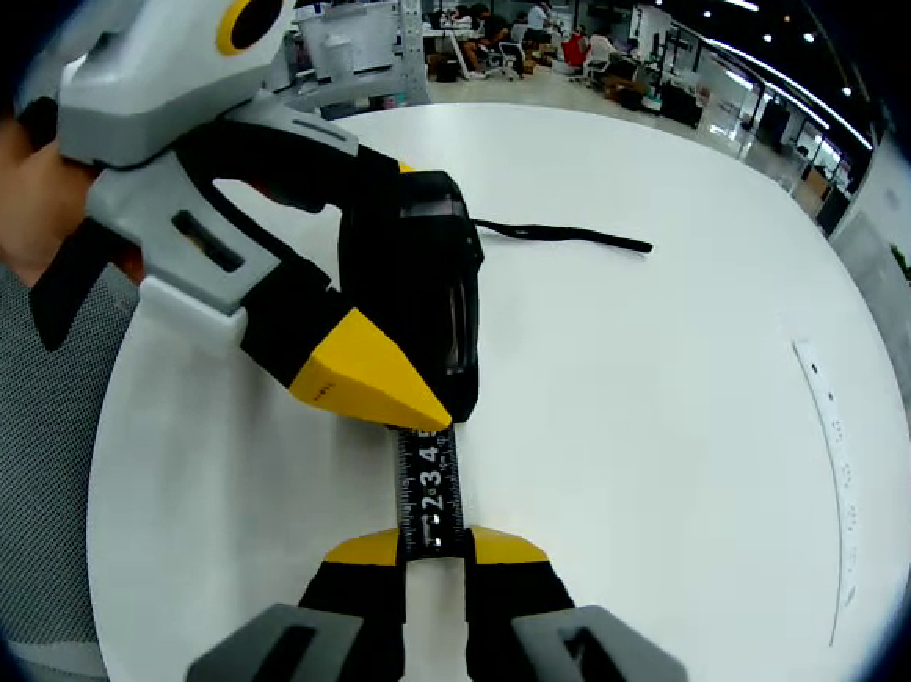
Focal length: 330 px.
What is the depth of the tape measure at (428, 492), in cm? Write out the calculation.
Actual span ≈ 2.3 cm
Opposite edges: (396, 495), (459, 491)
Span in pixels = sqrt((459 - 396)^2 + (495 - 491)^2) = 63 px
Depth = focal length * actual span / span in pixels = 330 * 2.3 / 63 = 12.0 cm
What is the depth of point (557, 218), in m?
0.212
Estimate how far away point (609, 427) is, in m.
0.139
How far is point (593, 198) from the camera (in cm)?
22.7
